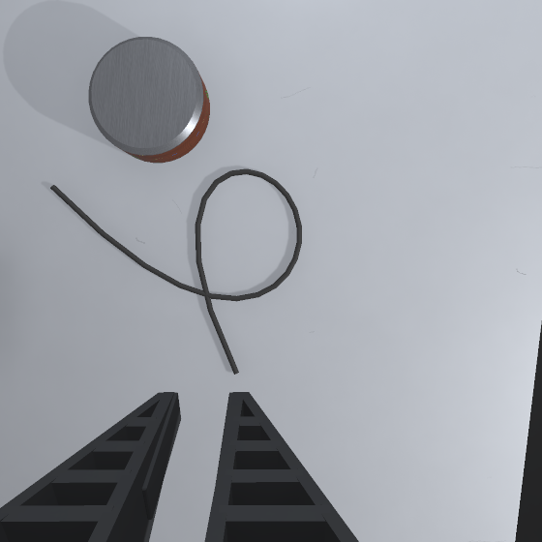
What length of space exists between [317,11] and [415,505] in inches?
16.11

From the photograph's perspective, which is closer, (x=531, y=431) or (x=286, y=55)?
(x=286, y=55)

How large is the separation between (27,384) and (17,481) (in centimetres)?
8.5

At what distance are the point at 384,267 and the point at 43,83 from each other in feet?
1.033

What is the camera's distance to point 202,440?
1.112 feet

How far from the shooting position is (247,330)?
33.3cm

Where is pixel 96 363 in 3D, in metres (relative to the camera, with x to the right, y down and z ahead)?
(-0.147, 0.078, 0.338)

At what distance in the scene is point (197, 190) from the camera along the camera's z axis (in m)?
0.328

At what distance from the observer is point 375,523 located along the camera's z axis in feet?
1.109

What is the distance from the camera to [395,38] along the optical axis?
1.038 ft

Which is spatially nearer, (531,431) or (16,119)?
(16,119)

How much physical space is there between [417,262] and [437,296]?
3.2cm

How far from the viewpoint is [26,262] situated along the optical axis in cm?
33.6

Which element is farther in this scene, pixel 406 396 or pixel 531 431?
pixel 531 431

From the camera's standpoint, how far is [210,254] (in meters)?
0.330

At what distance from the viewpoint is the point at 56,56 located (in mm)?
326

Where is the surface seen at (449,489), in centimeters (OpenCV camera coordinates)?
(14.8, 18.1, 33.4)
